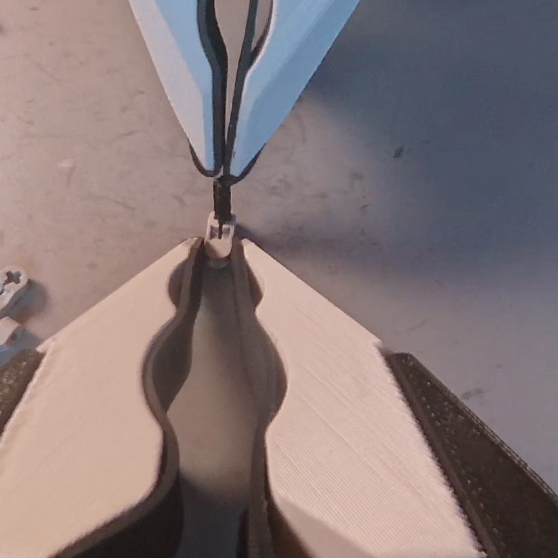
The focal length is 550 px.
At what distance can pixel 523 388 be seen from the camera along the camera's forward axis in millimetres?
154

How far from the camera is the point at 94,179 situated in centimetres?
15.7

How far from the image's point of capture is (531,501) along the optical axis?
74mm

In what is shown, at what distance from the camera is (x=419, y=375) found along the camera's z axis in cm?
9.4

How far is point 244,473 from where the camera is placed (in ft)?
0.457

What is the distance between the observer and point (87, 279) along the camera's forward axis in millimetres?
149

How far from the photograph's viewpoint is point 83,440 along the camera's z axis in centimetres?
7.6

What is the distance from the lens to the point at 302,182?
164 mm
